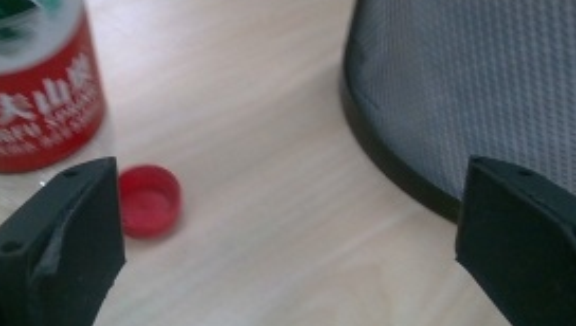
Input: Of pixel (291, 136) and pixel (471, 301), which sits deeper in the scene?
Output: Pixel (291, 136)
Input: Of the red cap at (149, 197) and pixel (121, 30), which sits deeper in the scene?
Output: Pixel (121, 30)
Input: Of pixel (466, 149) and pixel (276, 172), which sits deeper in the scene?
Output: Pixel (276, 172)
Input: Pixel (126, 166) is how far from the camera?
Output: About 0.217 metres
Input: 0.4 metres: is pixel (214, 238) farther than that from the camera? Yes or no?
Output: No
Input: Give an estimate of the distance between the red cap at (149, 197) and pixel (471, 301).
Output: About 0.147 metres
